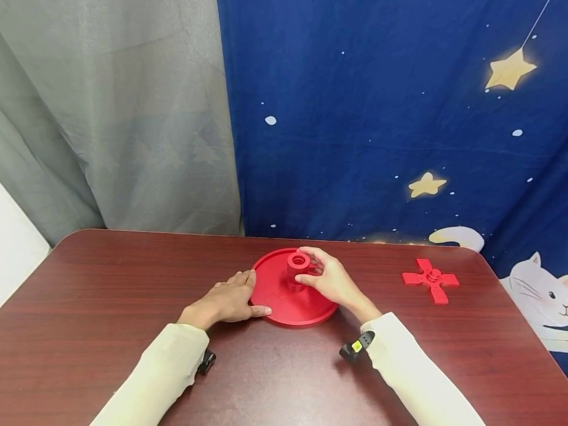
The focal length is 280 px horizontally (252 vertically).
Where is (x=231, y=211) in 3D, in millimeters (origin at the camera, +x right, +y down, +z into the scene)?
(-112, -5, 622)

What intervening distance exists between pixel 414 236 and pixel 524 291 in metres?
0.254

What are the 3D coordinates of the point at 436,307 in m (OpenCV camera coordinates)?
(0.315, 0.217, 0.552)

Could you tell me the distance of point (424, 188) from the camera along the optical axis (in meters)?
0.561

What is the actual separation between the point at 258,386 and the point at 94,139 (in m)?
0.536

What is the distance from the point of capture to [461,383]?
442mm

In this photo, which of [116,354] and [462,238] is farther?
[462,238]

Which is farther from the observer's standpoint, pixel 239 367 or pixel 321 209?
pixel 321 209

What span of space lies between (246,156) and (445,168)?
1.277ft

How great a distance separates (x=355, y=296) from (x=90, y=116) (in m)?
0.542

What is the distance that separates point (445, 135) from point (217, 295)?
49.6 centimetres

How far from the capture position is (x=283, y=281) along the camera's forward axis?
581mm

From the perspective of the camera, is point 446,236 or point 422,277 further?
point 446,236

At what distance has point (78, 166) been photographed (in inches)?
25.86

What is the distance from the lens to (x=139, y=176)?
579 millimetres

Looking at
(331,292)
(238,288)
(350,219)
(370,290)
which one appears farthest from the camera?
(350,219)

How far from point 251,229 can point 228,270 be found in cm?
11.8

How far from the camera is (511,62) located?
1.276 ft

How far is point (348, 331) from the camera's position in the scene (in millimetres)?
513

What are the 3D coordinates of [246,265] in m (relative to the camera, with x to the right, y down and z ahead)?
(-0.078, 0.125, 0.609)

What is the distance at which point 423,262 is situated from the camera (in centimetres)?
63.5

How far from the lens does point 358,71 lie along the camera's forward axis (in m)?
0.404

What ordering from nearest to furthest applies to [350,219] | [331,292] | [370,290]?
[331,292]
[370,290]
[350,219]
